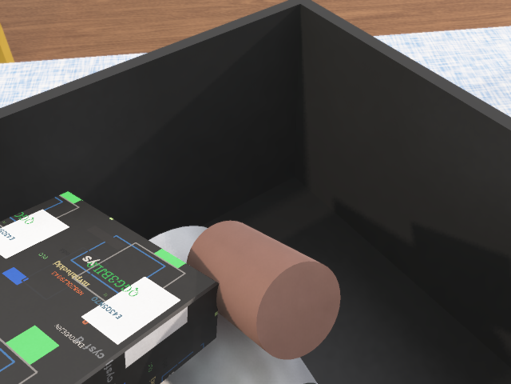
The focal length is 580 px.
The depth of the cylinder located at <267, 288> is 17.8 centimeters.
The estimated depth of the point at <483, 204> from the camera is 24.3 centimeters.
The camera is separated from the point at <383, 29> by 172.8 centimeters.
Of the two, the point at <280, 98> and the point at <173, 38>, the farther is the point at <173, 38>.
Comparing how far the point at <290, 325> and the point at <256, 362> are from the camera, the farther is the point at <256, 362>.
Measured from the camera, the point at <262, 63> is 29.5 centimeters away.
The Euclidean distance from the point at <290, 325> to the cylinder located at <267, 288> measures 1.7 centimeters.
